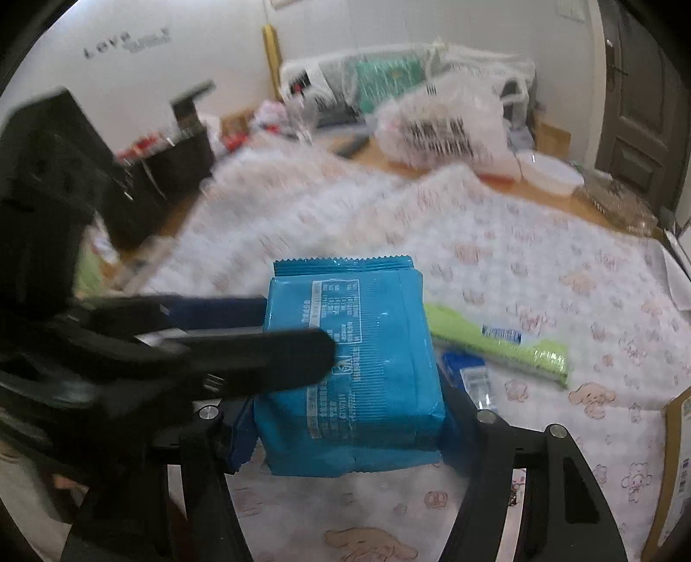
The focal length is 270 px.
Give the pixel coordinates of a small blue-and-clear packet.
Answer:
(469, 376)

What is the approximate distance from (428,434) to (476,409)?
18 millimetres

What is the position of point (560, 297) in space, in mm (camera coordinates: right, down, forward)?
(203, 12, 192)

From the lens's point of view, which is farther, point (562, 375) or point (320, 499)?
point (562, 375)

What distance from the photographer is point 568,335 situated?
16.3 cm

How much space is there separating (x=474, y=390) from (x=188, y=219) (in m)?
0.413

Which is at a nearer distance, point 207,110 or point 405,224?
point 405,224

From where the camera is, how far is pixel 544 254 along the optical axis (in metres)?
0.234

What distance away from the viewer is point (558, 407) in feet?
0.410

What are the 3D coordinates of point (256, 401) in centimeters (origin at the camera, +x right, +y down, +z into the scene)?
(-3.1, 4.1, 8.2)

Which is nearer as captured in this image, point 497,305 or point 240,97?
point 497,305

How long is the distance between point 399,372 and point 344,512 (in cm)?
10.0

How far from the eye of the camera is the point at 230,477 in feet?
0.397

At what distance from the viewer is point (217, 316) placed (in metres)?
0.130

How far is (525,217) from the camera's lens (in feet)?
0.939

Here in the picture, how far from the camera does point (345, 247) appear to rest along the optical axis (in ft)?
0.853

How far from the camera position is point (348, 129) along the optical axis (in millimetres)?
1203

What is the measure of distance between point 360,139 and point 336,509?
63.2cm

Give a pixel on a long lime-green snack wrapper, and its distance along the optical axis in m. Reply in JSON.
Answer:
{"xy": [497, 341], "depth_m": 0.161}
